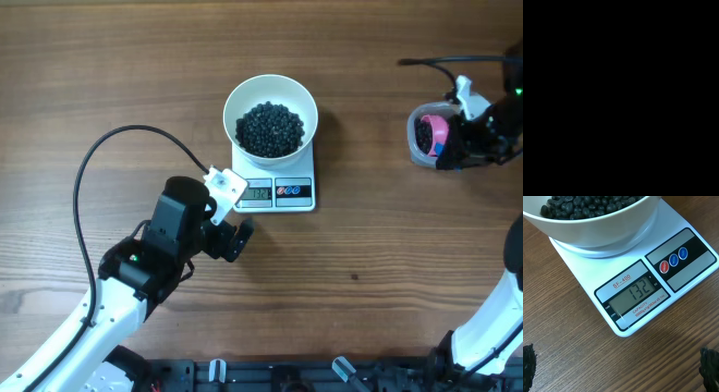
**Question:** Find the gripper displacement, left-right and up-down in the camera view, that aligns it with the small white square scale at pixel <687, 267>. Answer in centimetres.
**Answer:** right: 7.5 centimetres and up: 1.0 centimetres

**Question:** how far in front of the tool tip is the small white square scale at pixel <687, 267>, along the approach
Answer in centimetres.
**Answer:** 12.6 centimetres

